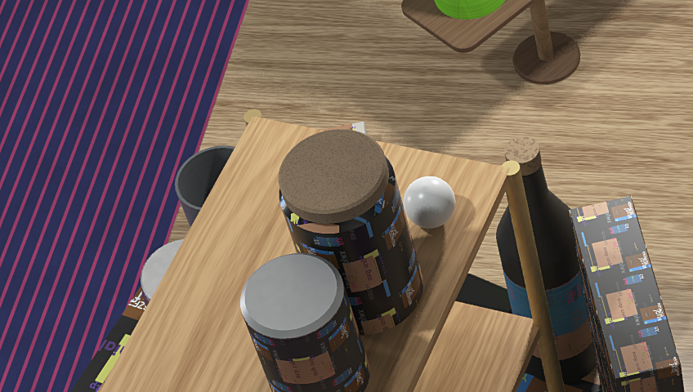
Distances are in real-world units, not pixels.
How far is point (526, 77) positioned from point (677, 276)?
1.015 ft

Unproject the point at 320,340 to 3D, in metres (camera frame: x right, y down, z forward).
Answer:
(-0.018, 0.101, 1.526)

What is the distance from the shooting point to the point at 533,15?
228.9cm

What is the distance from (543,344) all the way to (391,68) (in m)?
0.583

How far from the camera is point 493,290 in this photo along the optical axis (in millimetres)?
2159

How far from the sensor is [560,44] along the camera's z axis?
2350mm

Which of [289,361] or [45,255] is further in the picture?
[45,255]

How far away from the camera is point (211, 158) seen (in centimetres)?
222.8

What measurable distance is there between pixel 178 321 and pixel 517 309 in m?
0.441

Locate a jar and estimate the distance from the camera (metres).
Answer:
(353,223), 1.536 metres

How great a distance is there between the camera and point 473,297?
215.8cm

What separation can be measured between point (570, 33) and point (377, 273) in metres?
0.850

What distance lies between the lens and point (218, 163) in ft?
7.333

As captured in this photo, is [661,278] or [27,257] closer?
[661,278]

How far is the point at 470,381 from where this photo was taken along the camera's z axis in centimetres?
184.3

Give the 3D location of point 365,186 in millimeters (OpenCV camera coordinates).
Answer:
(13, -7, 1533)

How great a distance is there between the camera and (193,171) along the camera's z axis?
2.225m

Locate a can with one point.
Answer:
(304,327)

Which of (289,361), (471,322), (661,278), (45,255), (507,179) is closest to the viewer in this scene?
(289,361)
